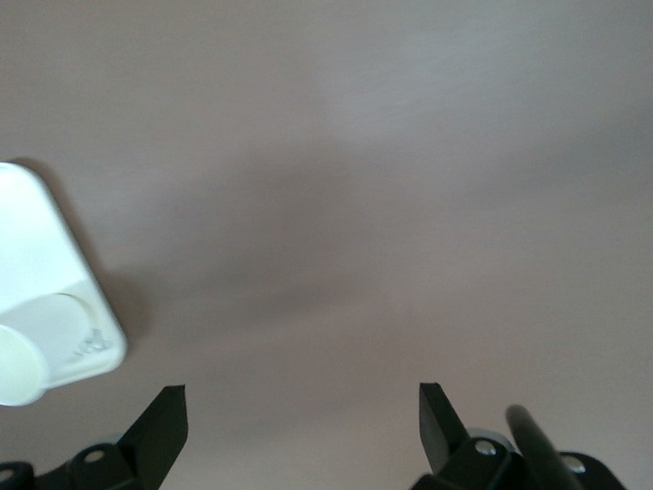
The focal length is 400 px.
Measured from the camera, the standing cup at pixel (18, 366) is 31.3 centimetres away.
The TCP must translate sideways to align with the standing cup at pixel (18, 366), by 23.6 centimetres to the left.
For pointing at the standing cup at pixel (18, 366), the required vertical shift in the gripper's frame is down.
